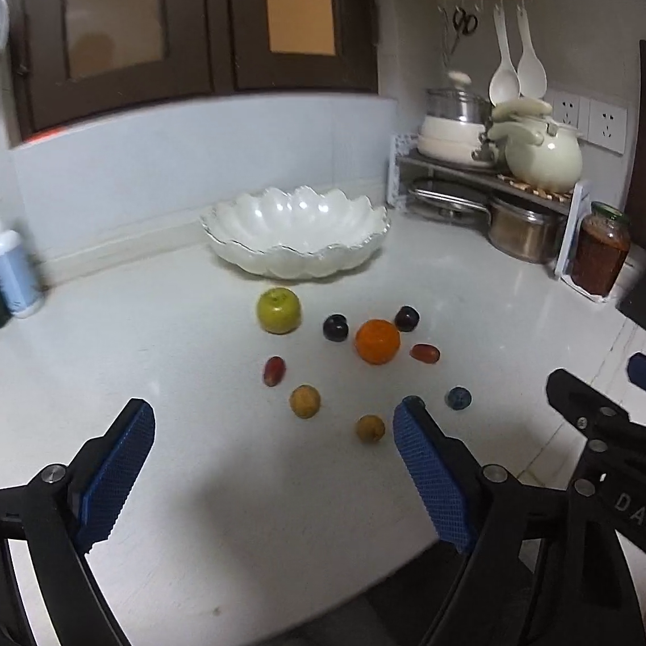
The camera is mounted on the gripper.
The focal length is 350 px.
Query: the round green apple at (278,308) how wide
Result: Around 0.047 m.
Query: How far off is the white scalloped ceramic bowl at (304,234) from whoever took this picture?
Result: Around 0.600 m.
